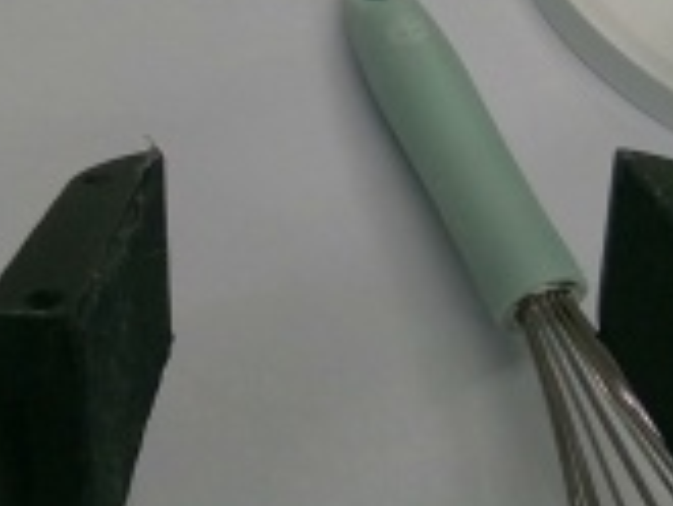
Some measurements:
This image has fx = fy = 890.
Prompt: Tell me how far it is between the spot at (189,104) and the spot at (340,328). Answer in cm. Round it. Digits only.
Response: 8

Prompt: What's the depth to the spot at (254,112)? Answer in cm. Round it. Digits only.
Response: 24

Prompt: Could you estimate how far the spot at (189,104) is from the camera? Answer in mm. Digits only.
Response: 237

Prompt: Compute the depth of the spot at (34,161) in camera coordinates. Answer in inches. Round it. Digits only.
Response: 9

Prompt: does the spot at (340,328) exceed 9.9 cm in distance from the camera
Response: yes

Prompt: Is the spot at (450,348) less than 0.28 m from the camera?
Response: yes

